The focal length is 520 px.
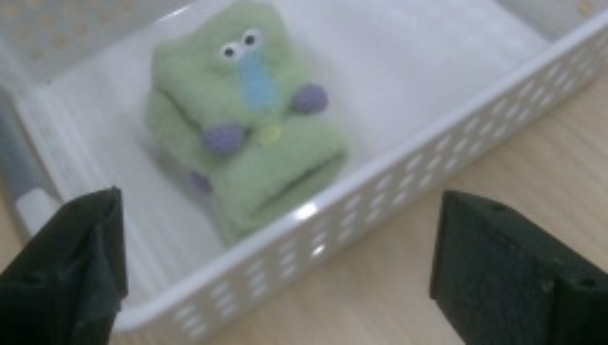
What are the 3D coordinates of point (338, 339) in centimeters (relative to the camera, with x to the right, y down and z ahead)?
(1.4, 7.3, 22.7)

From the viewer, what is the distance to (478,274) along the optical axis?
9.0 centimetres

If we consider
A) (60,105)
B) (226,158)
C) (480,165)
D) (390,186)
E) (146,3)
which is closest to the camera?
(390,186)

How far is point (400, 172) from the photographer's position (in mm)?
202

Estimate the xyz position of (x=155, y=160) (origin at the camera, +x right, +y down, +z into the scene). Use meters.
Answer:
(-0.081, -0.006, 0.274)

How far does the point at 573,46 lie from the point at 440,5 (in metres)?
0.139

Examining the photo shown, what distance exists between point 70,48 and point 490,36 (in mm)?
247

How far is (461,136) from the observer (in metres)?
0.219

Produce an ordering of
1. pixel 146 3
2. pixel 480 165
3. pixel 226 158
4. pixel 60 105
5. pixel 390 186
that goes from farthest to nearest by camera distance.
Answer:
pixel 146 3, pixel 60 105, pixel 480 165, pixel 226 158, pixel 390 186

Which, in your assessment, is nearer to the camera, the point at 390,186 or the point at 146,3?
the point at 390,186

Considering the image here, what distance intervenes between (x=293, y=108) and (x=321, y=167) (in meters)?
0.037

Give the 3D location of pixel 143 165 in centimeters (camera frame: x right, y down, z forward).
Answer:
(-8.7, -0.4, 27.2)

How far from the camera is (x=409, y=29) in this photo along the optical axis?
1.047 feet

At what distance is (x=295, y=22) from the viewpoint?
32.5 centimetres

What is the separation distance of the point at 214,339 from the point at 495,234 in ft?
0.557

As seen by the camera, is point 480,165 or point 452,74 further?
point 452,74

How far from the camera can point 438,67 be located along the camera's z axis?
11.97 inches

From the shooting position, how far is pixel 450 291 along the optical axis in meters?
0.099

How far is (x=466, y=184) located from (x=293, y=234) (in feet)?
0.412

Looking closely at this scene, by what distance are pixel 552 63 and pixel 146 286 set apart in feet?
0.631

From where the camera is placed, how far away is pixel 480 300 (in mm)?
89

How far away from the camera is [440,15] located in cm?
32.4

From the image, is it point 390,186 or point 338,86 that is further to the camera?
point 338,86
